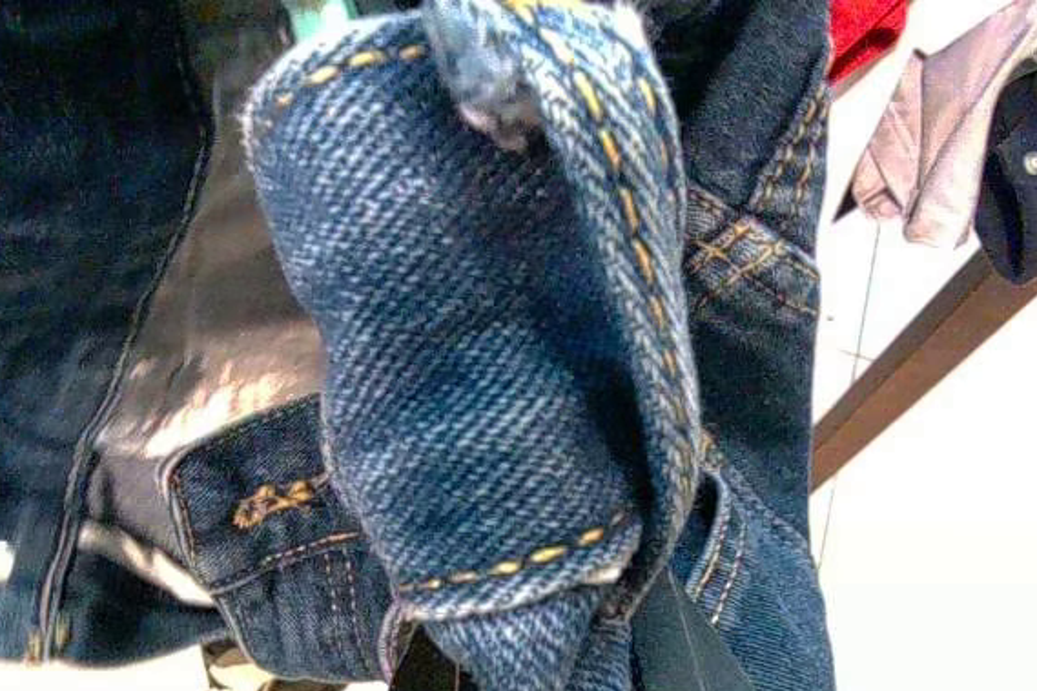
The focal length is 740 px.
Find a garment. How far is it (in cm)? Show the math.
Pixel: (1023, 208)
Edges: (1023, 77), (1023, 281)
Size in the image = 281 - 77 = 204 px
True size ~ 9.7 cm
Distance = focal length * true size / size in the image = 740 * 9.7 / 204 = 35.2 cm
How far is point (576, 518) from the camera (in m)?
0.061
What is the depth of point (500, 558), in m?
0.060
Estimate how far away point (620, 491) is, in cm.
6.2
